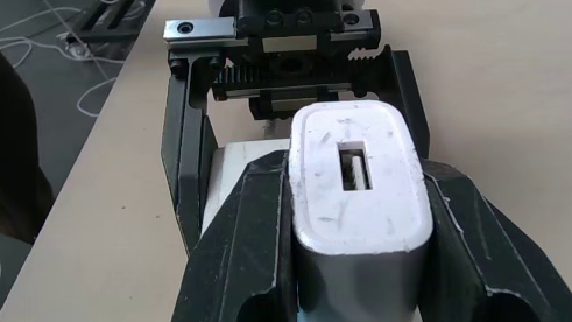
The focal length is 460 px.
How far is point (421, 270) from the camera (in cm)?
7.3
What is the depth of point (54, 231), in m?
0.17
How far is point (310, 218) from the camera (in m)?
0.07
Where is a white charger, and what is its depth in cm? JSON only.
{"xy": [360, 204], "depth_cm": 7.4}
